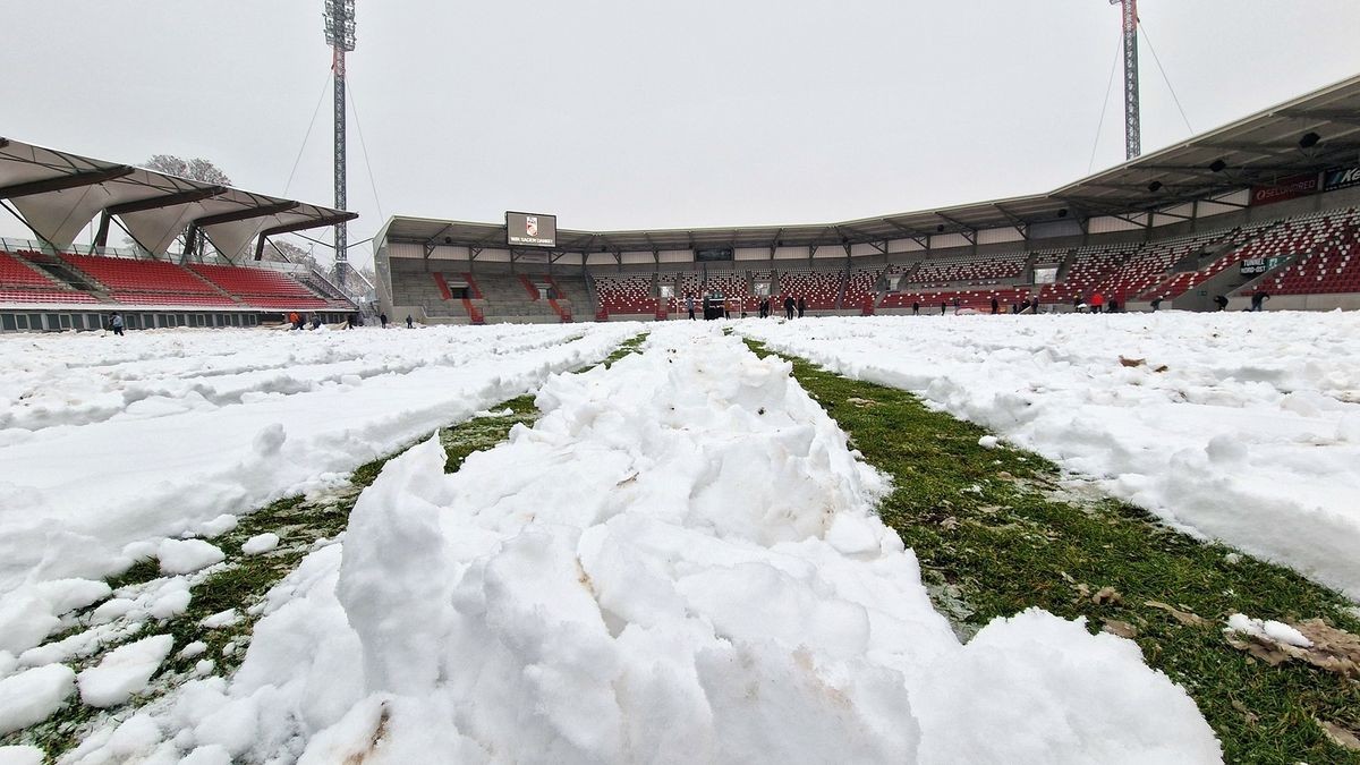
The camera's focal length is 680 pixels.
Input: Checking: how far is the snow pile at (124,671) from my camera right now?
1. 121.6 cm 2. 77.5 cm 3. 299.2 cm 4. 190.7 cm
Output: 1.
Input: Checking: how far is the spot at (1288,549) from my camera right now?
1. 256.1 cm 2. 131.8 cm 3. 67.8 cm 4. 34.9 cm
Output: 2.
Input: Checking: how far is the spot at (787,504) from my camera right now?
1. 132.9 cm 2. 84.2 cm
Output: 1.
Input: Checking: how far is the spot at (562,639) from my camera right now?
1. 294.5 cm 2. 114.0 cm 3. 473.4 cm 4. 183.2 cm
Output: 2.
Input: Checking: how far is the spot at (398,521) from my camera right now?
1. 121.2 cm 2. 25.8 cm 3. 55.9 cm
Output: 1.
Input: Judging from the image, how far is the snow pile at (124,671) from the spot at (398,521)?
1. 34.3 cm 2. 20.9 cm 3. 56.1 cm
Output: 3.
